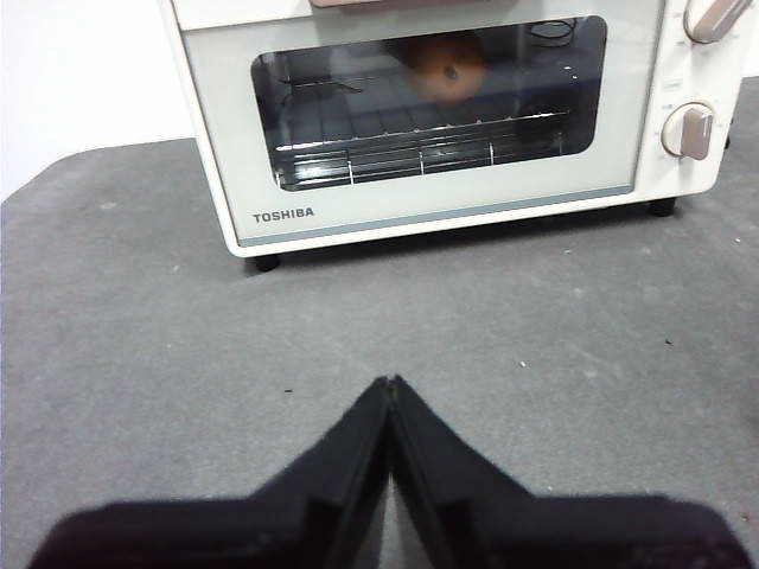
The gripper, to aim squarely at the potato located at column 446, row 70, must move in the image up.
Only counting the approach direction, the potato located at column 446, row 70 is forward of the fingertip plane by 260 mm.
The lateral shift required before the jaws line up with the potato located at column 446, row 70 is 35 mm right.
